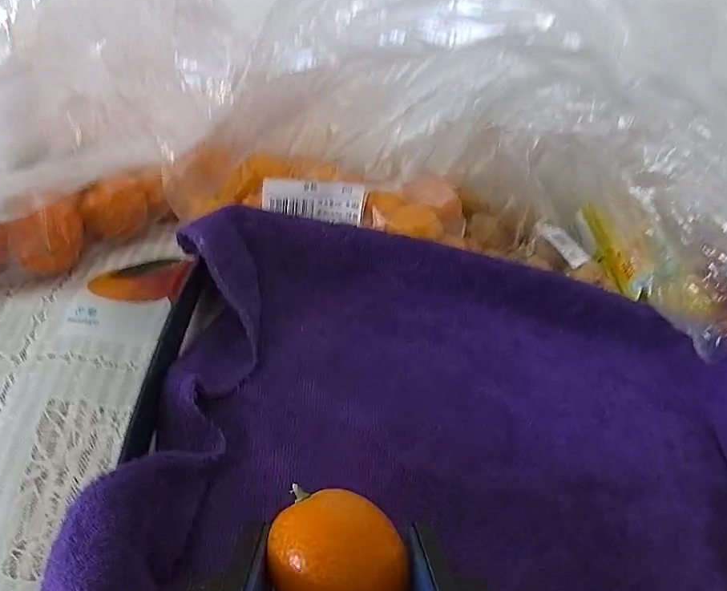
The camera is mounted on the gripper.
What is the depth value of pixel 209,200 in m? Digits only.
Answer: 0.255
pixel 141,414 or pixel 713,392 nearer to camera
Answer: pixel 141,414
Estimate the camera's range to pixel 430,297. Give it in m. Digits only.
Answer: 0.264
Need depth of pixel 570,146 from the camera. Give it in m. Digits only.
Answer: 0.234
Guess how far pixel 391,188 is from the lens. Give it in m. Digits only.
Answer: 0.254
What distance separates pixel 345,561 from the camera in m? Digits only.
Answer: 0.087
